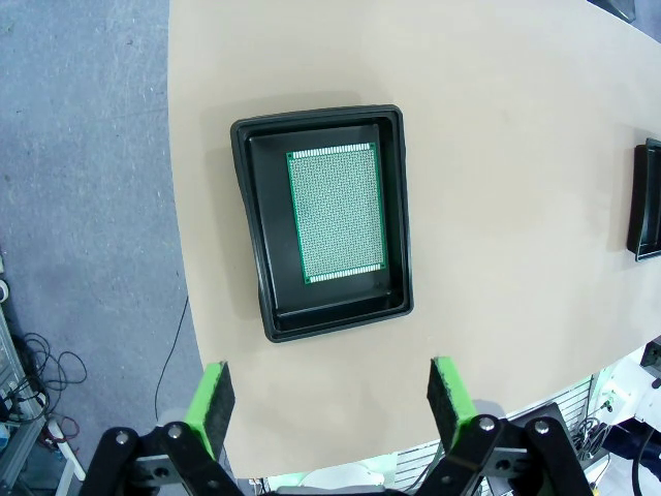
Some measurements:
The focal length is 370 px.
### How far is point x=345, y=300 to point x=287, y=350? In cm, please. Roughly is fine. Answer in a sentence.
Point x=287, y=350 lies at a distance from point x=345, y=300 of about 8cm.

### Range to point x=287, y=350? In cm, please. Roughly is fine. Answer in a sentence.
Seen from the camera, point x=287, y=350 lies at a depth of 36cm.

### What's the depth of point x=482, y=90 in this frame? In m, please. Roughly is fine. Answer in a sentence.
Point x=482, y=90 appears at a camera distance of 0.33m.

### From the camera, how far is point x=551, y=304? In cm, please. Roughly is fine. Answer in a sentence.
From the viewpoint of this photo, point x=551, y=304 is 44cm away.

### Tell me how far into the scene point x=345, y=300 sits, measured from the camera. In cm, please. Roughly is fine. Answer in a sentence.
Point x=345, y=300 sits 35cm from the camera.

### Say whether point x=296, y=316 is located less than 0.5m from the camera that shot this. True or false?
True.

